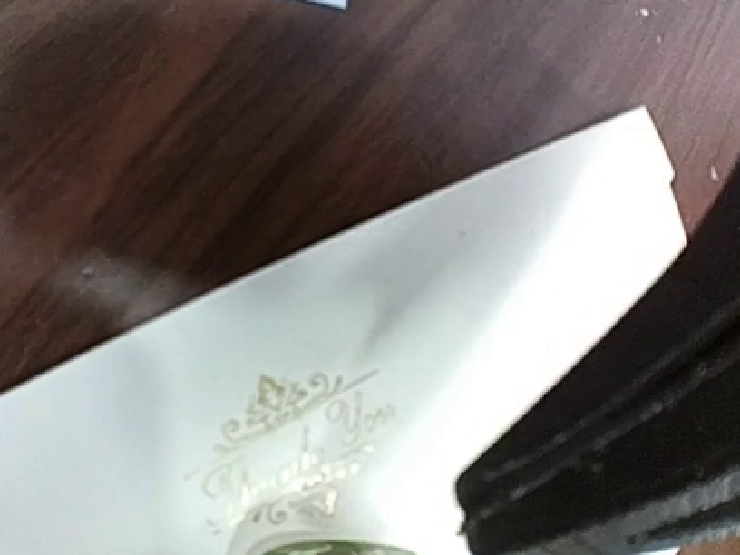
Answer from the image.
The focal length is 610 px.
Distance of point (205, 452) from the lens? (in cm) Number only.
8.6
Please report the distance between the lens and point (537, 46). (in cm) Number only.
12.5
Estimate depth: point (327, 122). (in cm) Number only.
10.1
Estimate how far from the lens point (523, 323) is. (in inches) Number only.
4.6
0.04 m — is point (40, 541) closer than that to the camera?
no
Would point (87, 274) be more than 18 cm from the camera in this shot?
no
